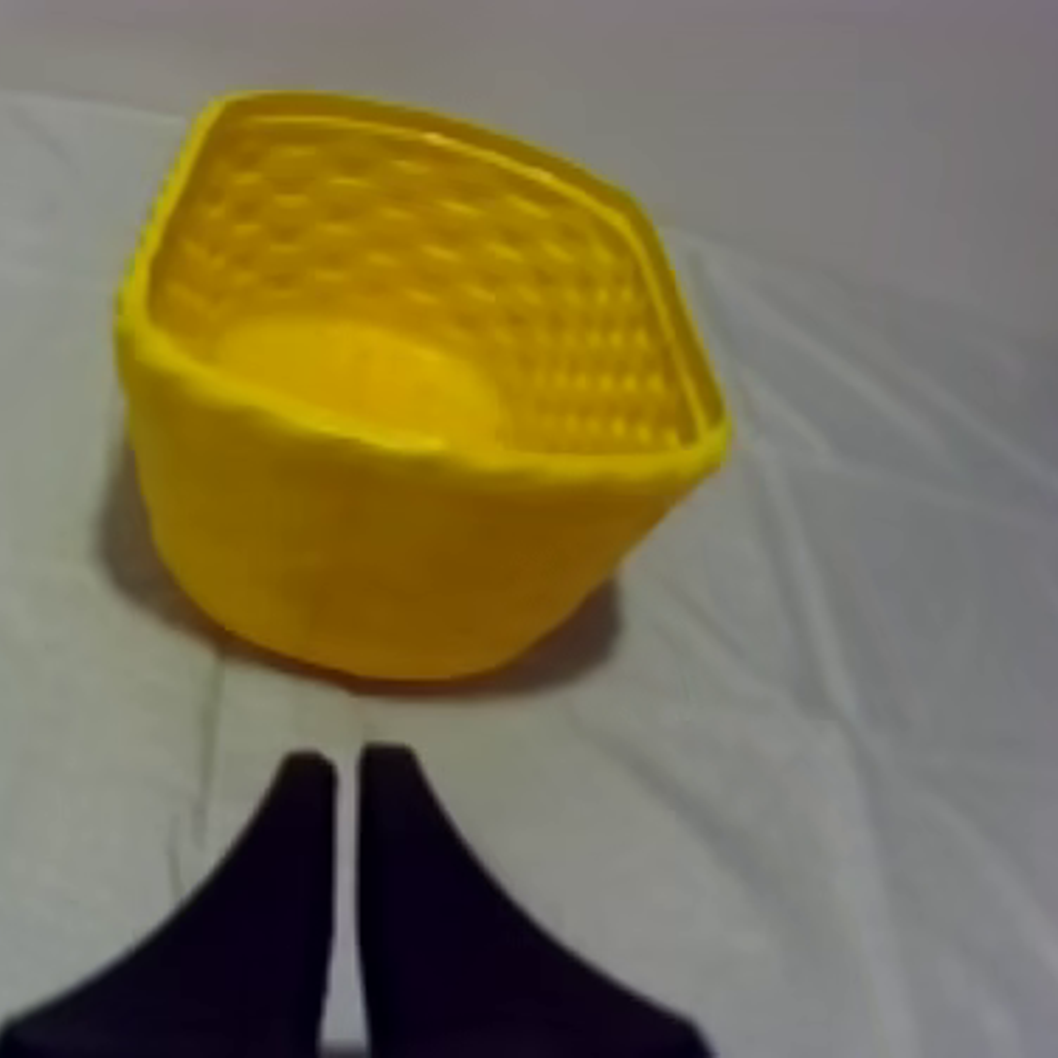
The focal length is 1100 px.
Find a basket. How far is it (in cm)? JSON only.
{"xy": [400, 536], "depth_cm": 28.8}
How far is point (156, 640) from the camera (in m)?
0.337
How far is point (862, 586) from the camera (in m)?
0.445
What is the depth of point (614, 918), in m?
0.304
